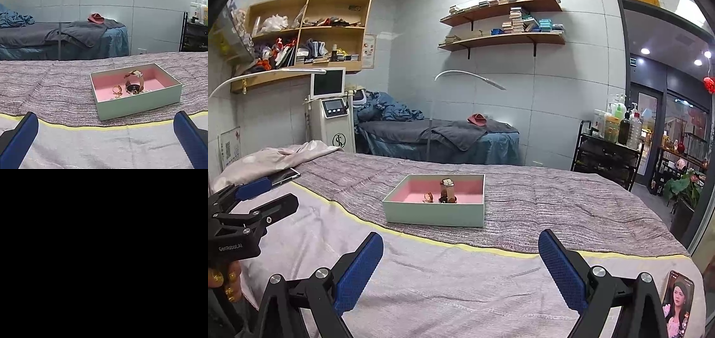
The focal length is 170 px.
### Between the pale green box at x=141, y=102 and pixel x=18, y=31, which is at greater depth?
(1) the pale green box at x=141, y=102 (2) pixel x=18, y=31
2

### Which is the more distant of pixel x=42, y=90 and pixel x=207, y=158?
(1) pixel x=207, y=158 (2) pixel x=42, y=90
2

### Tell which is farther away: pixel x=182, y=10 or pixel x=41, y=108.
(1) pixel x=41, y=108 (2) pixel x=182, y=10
2

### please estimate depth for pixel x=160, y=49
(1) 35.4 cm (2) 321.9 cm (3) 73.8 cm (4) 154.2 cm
4

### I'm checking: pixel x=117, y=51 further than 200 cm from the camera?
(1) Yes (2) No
2

